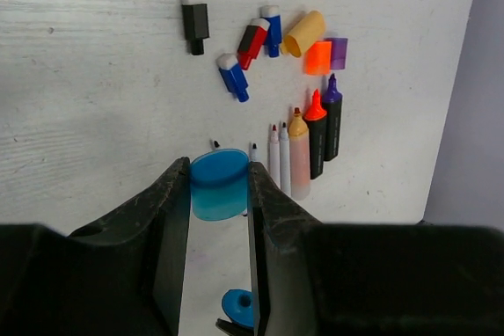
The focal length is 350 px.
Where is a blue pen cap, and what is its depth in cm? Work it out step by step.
Location: (269, 12)
Edge pixels: (269, 5), (275, 56)
Apparent size = sqrt((275 - 269)**2 + (56 - 5)**2) = 51 px
True size ~ 4.0 cm
Depth = focal length * true size / apparent size = 350 * 4.0 / 51 = 27.5 cm
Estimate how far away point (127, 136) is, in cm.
22.6
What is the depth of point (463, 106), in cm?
66.0
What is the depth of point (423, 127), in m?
0.58
